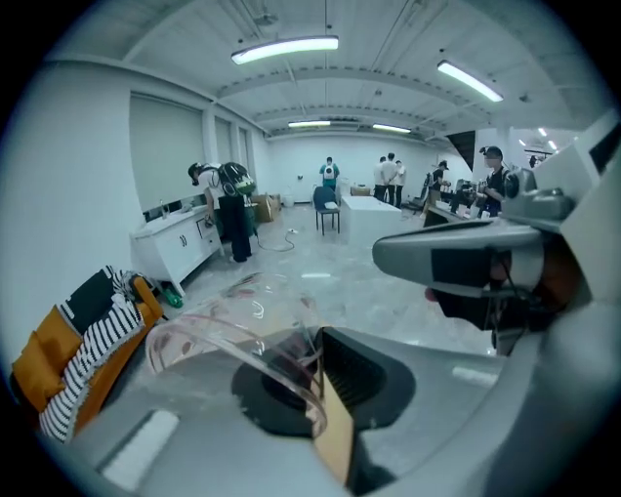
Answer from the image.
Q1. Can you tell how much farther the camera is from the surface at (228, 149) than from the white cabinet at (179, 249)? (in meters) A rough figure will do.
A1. 1.4m

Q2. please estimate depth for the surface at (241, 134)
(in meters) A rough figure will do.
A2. 2.9m

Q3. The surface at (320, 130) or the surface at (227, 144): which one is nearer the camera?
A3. The surface at (227, 144)

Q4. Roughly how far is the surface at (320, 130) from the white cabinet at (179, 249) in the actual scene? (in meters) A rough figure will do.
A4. 4.9m

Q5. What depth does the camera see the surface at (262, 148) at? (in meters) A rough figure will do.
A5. 3.8m

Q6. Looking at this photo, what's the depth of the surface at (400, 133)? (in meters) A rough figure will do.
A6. 3.5m

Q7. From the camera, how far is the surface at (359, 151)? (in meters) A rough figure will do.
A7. 4.2m

